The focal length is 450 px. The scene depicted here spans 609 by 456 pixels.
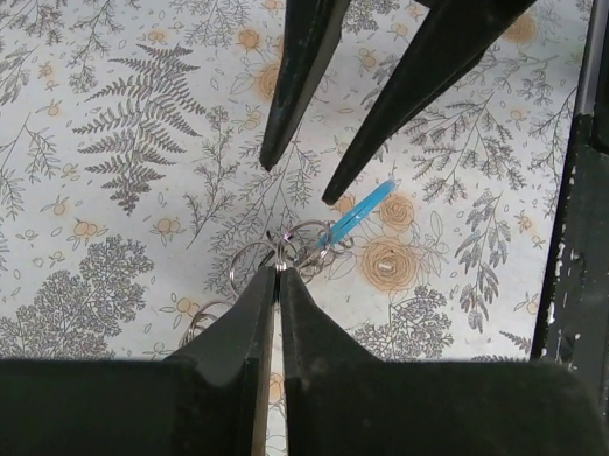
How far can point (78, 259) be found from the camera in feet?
1.029

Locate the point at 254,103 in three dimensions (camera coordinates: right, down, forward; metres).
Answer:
(-0.041, -0.102, 0.367)

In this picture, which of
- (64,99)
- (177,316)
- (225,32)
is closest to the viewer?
(177,316)

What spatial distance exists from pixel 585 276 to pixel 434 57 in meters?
0.284

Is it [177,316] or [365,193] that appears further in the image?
[365,193]

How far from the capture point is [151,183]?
33.7 centimetres

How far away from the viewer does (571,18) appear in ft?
1.372

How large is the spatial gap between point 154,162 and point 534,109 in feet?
1.027

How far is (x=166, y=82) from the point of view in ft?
1.209

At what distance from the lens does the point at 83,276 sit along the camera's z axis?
0.310 metres

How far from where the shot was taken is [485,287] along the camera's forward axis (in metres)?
0.325

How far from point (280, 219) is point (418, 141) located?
0.128m

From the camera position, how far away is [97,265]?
31.3 cm

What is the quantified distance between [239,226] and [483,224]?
0.180m

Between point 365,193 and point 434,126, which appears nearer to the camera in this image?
point 365,193

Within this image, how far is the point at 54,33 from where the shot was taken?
1.246 ft

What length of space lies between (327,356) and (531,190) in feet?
1.077

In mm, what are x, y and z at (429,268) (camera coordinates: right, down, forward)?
(89, 29, 328)

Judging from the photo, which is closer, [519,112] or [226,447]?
[226,447]

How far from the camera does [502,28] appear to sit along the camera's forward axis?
0.107m

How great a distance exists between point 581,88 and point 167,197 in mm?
357

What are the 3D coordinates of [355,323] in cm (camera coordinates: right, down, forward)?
(3.4, 6.5, 31.1)

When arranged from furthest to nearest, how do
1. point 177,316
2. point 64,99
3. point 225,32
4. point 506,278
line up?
point 225,32, point 64,99, point 506,278, point 177,316
